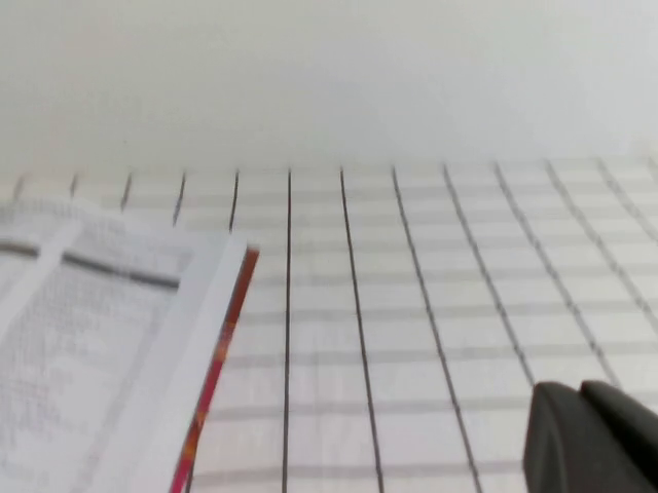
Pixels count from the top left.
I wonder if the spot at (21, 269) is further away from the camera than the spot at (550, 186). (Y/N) N
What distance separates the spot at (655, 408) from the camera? 35.0 centimeters
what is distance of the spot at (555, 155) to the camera 57.6 centimeters
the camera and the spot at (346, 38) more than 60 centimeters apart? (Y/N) N
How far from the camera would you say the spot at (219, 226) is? 49.2 centimeters
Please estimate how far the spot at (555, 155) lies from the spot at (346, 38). 22.4 centimeters
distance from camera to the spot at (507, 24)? 50.1 centimeters
